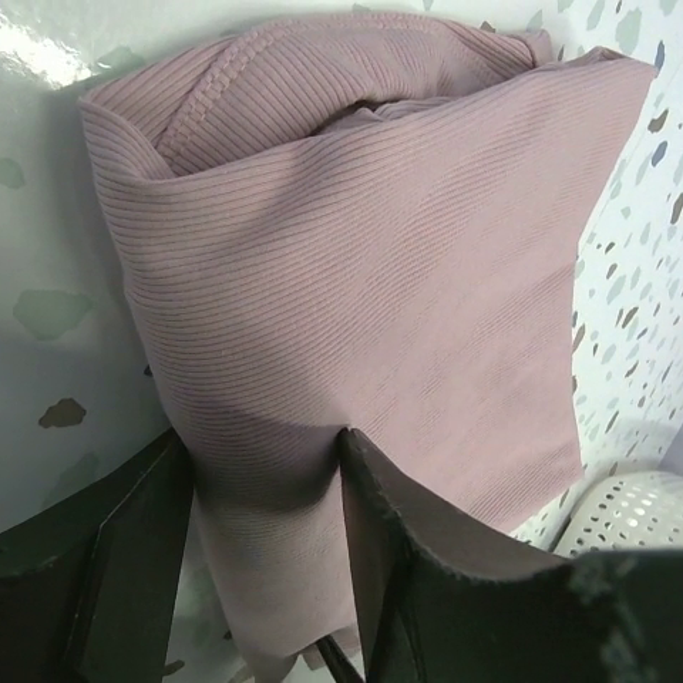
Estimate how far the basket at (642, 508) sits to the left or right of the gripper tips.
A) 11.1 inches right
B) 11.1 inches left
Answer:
A)
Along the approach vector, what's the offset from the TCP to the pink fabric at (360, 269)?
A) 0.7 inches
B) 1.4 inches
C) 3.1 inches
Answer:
A)
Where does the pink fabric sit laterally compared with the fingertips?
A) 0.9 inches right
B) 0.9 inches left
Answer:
A)
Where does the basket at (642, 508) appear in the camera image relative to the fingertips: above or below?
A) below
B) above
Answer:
A)
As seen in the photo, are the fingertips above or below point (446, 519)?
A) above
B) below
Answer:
A)
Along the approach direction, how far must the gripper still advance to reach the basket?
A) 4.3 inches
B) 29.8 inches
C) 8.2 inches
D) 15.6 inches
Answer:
A)
